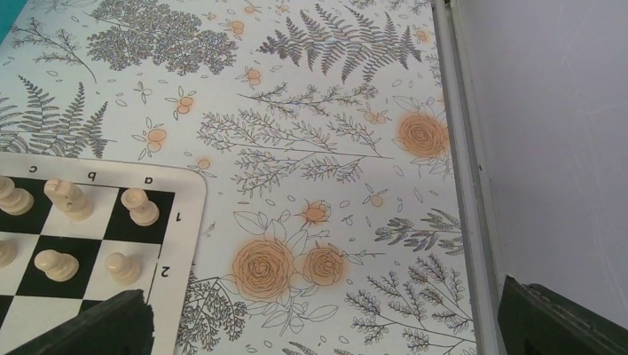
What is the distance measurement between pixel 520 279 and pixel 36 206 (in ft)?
1.177

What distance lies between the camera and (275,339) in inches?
9.29

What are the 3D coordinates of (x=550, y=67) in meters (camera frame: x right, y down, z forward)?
(0.187, -0.087, 0.292)

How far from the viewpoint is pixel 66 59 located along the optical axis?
30.7 centimetres

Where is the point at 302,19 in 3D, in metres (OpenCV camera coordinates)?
(-0.011, -0.153, 0.366)

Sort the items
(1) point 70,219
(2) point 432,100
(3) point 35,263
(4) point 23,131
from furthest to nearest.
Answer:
1. (2) point 432,100
2. (4) point 23,131
3. (1) point 70,219
4. (3) point 35,263

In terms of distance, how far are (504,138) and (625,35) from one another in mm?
130

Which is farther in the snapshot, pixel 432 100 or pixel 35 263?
pixel 432 100

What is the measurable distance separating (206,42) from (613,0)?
304mm

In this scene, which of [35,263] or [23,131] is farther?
[23,131]

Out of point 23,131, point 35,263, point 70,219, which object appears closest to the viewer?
point 35,263

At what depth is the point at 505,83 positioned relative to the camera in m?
0.349

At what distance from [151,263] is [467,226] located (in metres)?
0.234

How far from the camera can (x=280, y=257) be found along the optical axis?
25.9 centimetres

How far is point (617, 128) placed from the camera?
22.9 centimetres

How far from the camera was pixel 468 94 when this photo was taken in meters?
0.388

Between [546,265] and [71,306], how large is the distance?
1.057 ft

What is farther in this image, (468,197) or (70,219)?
(468,197)

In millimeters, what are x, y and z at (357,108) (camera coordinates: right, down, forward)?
(38, -59, 326)

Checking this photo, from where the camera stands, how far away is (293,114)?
314mm

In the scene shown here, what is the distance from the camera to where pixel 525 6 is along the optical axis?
0.326 meters

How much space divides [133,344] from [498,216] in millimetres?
324

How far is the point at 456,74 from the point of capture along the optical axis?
15.14 inches
